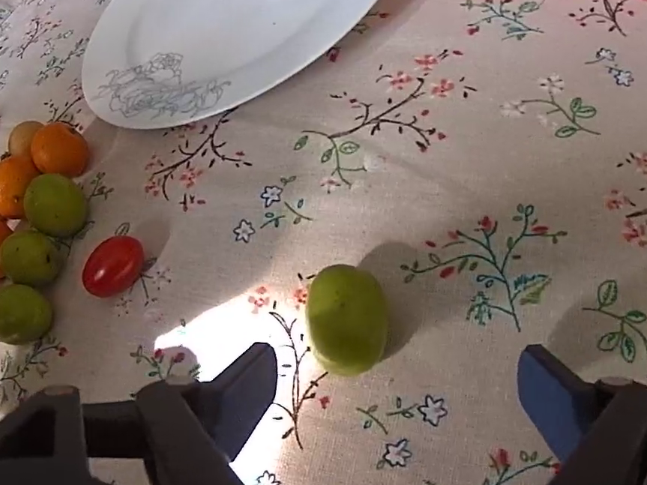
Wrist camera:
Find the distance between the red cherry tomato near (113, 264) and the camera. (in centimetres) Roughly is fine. 21 cm.
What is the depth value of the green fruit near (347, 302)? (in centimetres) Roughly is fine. 17 cm.
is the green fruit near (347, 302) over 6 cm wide No.
